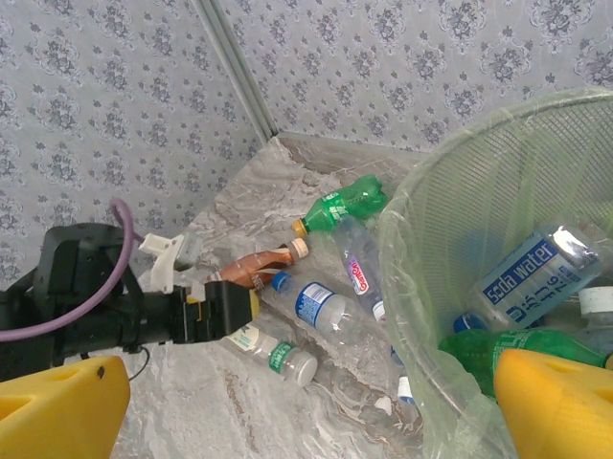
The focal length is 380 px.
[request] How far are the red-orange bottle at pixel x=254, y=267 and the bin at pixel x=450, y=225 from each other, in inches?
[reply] 13.5 in.
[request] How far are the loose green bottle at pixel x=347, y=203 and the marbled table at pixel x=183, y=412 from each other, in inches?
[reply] 15.3 in.
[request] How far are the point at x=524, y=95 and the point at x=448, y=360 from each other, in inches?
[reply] 19.7 in.
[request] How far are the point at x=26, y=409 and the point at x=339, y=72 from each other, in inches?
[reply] 28.4 in.
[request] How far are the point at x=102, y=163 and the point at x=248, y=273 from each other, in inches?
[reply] 14.0 in.
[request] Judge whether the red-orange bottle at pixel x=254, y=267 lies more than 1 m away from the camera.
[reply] No.
